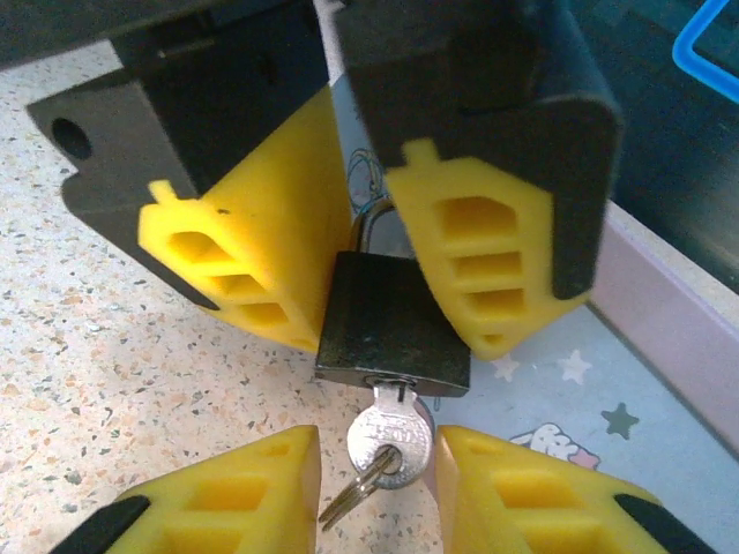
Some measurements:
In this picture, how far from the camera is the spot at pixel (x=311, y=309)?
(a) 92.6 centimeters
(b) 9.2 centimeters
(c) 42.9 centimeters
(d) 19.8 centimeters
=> b
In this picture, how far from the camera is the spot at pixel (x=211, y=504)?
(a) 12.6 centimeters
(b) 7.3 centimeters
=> b
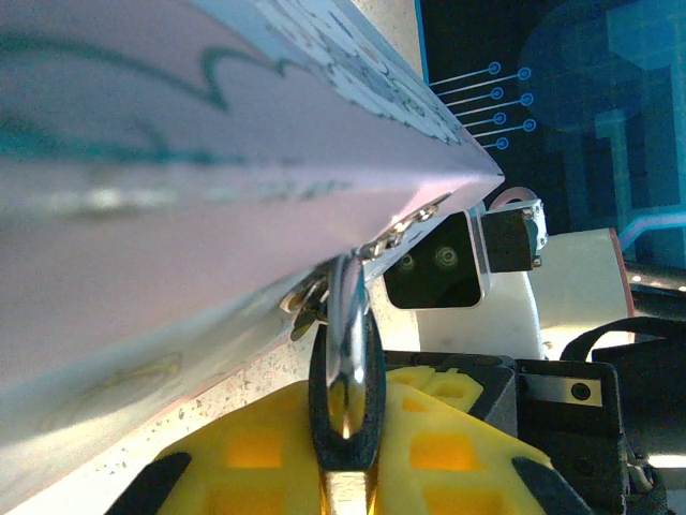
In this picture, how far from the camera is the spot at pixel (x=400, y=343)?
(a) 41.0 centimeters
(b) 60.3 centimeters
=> a
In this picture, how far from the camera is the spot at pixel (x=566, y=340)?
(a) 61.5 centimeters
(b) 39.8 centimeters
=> b
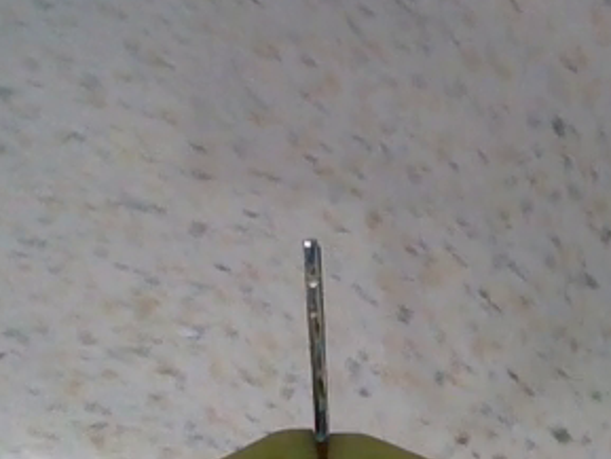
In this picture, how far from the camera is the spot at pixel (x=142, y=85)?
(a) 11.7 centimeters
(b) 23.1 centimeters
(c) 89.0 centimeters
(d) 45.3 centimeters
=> b
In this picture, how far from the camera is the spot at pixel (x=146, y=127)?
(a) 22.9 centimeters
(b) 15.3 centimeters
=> a
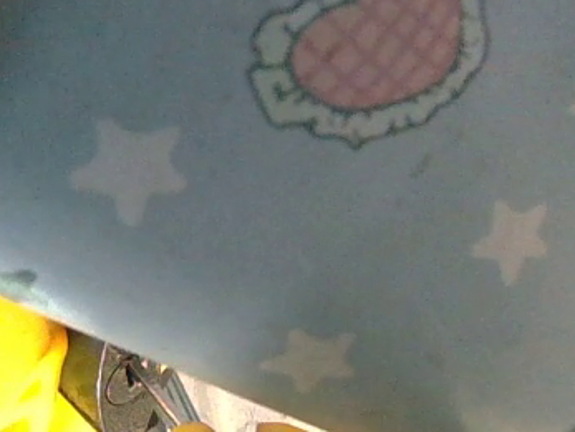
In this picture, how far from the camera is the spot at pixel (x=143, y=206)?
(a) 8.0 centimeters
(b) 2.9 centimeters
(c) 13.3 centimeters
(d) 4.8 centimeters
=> d
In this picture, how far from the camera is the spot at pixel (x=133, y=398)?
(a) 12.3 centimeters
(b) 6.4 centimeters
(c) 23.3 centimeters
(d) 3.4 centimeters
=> a
